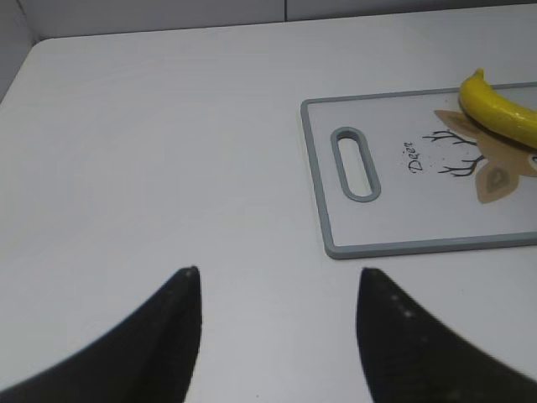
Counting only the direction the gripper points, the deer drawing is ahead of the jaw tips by 325mm.
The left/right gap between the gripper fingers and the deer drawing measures 253mm to the right.
